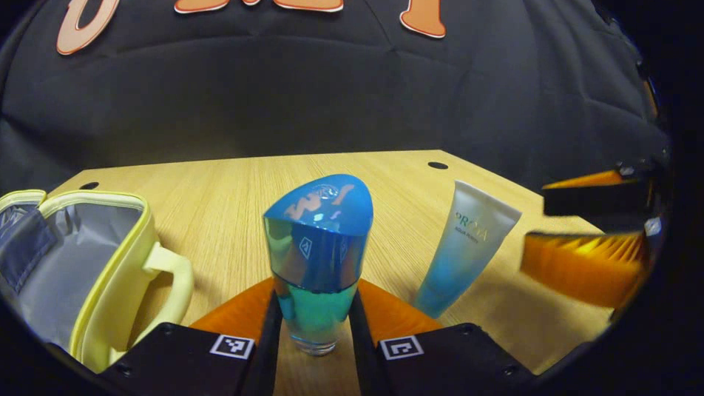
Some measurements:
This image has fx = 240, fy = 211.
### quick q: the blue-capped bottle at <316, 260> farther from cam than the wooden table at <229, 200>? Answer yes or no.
No

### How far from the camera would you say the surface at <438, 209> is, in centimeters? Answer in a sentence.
From where the picture was taken, the surface at <438, 209> is about 39.4 centimeters away.

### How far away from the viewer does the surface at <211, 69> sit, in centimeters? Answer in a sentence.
The camera is separated from the surface at <211, 69> by 37.7 centimeters.

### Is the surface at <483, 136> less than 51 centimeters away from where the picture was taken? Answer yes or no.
No

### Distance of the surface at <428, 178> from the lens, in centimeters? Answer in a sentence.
The surface at <428, 178> has a depth from the camera of 52.4 centimeters.

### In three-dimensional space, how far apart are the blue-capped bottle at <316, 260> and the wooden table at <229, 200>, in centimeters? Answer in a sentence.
Measured in 3D, the distance from the blue-capped bottle at <316, 260> to the wooden table at <229, 200> is 32.2 centimeters.

